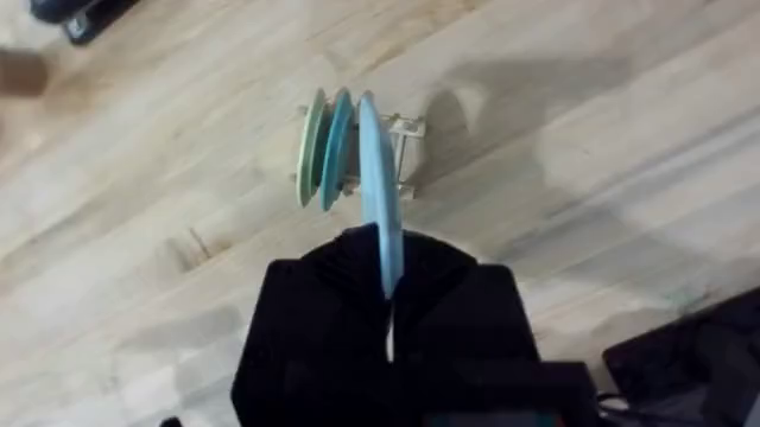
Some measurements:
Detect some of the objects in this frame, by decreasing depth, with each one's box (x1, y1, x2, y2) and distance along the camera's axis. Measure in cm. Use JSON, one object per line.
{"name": "brown object", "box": [0, 49, 48, 97], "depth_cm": 50.6}
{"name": "light green plate", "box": [297, 89, 329, 206], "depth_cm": 37.3}

